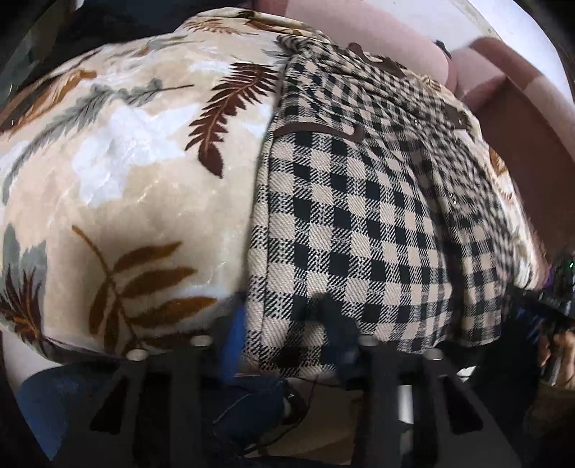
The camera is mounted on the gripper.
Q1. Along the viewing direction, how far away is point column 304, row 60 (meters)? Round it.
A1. It's 0.20 meters away.

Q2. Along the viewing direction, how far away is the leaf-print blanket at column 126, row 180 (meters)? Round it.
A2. It's 0.11 meters away.

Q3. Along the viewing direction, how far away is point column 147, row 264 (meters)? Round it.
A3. It's 0.10 meters away.

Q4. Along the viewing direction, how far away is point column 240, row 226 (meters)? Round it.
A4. It's 0.12 meters away.

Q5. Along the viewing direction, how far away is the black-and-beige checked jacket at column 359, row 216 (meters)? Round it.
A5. It's 0.14 meters away.

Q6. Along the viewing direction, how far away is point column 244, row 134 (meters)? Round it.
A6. It's 0.15 meters away.

